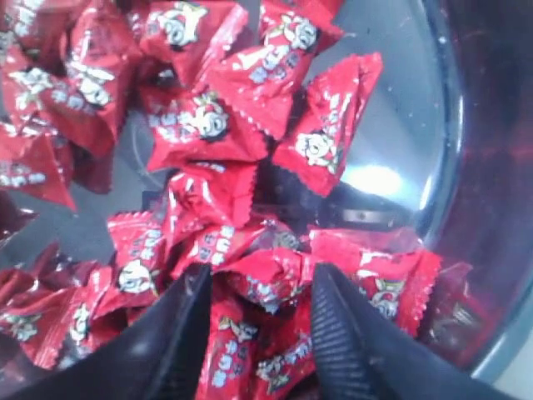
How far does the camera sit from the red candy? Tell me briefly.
It's roughly 12.9 cm from the lens.

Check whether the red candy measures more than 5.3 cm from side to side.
No

